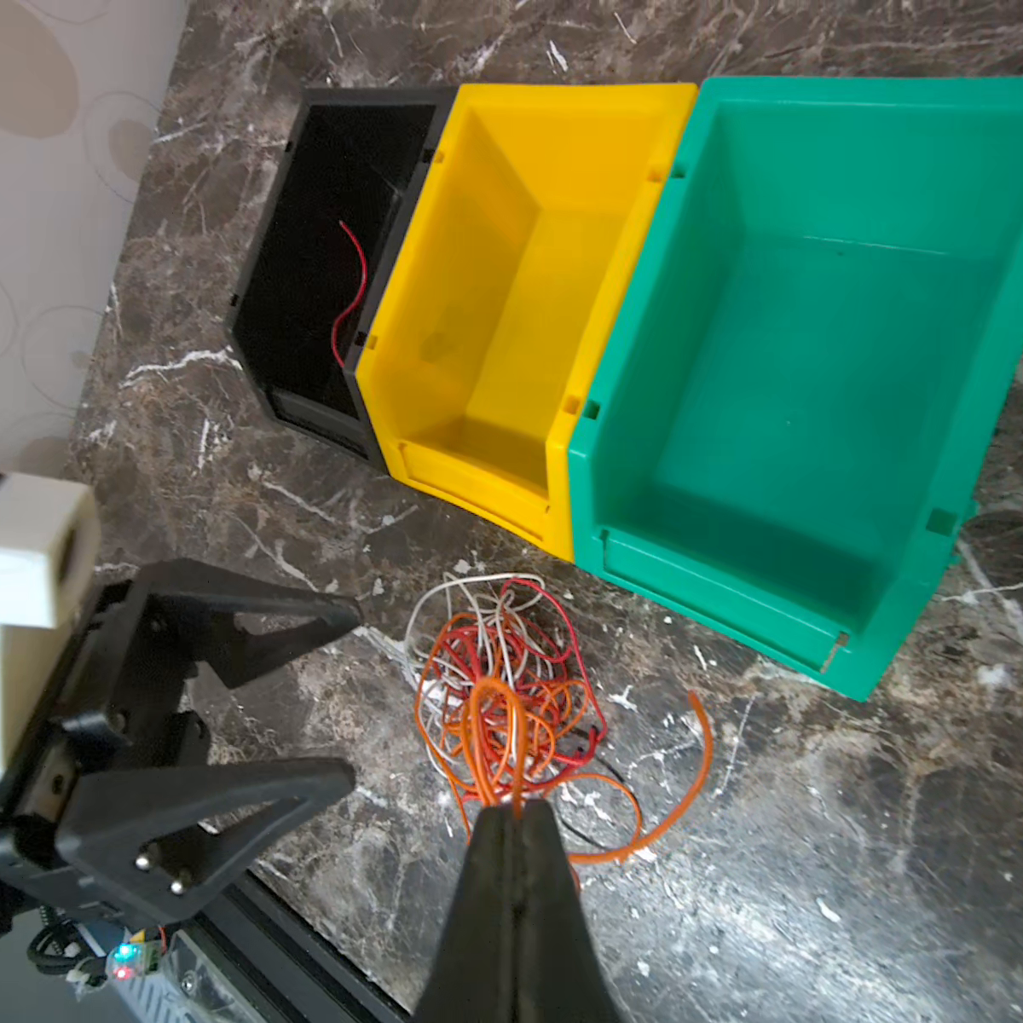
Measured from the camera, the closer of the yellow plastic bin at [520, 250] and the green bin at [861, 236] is the green bin.
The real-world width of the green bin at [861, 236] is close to twelve centimetres.
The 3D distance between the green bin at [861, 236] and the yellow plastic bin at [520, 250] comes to seventeen centimetres.
